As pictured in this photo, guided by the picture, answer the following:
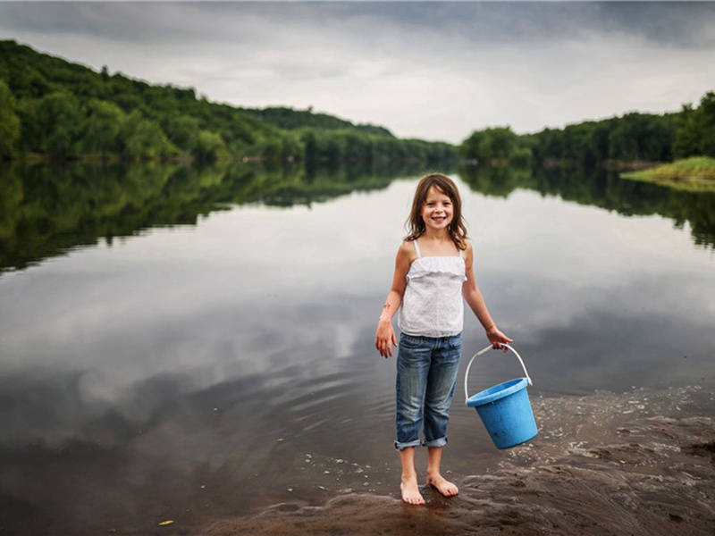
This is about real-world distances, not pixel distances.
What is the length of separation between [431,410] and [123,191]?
3220cm

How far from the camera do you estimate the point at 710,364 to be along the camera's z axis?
22.0 feet

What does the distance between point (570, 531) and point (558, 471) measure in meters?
0.79

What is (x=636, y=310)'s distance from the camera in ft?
30.0

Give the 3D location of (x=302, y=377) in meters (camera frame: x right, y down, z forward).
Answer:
(-0.58, 1.16, 6.24)

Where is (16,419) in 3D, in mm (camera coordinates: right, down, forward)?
(-2970, 1320, 5145)

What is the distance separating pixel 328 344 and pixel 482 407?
11.5 ft

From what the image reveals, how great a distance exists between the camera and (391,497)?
3.98 meters

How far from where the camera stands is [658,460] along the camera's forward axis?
175 inches

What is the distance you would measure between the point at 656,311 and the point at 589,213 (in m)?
17.1

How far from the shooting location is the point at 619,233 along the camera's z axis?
60.1 ft

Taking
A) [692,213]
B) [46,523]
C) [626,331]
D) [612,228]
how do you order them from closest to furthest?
[46,523] → [626,331] → [612,228] → [692,213]

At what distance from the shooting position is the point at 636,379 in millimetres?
6281

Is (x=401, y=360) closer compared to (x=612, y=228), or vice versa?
(x=401, y=360)

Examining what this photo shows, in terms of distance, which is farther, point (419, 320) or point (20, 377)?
point (20, 377)

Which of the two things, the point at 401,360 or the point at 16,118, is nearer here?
the point at 401,360

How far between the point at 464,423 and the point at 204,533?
8.27 feet

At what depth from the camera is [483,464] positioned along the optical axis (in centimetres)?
445

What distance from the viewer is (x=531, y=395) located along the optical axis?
585 centimetres

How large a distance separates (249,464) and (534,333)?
15.7ft

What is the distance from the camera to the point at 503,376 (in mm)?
6387

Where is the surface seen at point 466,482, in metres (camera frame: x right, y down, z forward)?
(0.77, 1.52, 4.17)

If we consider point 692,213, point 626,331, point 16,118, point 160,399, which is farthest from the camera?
point 16,118
